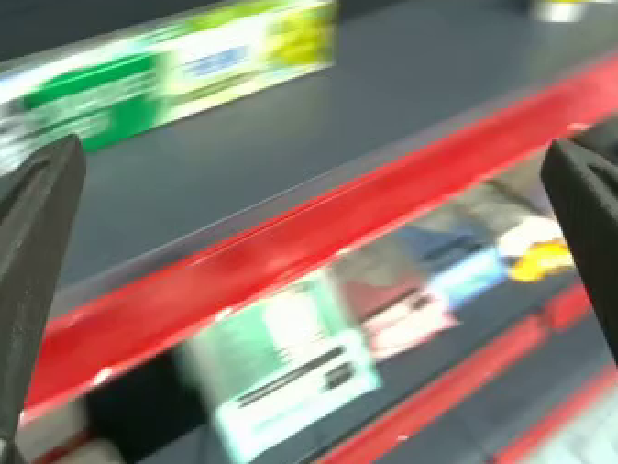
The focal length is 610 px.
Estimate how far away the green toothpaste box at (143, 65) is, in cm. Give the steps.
True size ≈ 6.1 cm
Edge pixels: (132, 26), (161, 125)
Size in pixels = √((161 - 132)² + (125 - 26)²) = 103 px
Distance from the camera = focal length · true size / size in pixels = 610 · 6.1 / 103 = 36.1 cm
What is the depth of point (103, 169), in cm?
35.6
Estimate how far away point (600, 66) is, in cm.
42.0
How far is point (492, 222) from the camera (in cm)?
83.3
